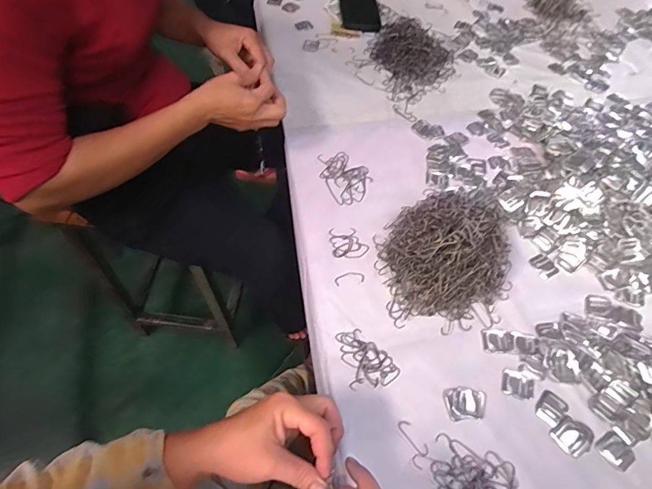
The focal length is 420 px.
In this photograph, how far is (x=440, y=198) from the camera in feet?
1.787

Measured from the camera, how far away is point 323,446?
0.356 meters

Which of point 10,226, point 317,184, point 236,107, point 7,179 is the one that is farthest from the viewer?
point 10,226

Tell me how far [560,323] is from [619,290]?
10.9cm

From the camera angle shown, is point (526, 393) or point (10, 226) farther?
point (10, 226)

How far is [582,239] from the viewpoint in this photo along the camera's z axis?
1.982ft

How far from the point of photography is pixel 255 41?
2.019ft

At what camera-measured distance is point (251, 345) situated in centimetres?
131.9

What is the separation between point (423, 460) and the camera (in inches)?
17.97

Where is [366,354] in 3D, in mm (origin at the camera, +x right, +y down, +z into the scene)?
(49, 134, 513)

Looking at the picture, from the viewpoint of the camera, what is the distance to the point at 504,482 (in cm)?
44.8

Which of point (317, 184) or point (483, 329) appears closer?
point (483, 329)

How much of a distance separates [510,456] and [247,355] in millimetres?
967

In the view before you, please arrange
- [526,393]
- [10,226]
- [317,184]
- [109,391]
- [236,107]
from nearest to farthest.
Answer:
[526,393]
[236,107]
[317,184]
[109,391]
[10,226]

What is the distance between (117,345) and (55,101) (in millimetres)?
1009

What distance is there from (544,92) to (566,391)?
0.563 meters

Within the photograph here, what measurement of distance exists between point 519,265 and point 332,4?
26.96 inches

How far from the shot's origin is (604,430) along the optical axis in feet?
1.575

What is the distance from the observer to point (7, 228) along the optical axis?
1459mm

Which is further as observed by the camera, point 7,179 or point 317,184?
point 317,184

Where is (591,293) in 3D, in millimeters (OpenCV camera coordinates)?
(362, 66, 574)

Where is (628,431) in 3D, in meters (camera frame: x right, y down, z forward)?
(0.343, 0.213, 0.478)

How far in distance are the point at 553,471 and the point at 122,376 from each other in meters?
1.185
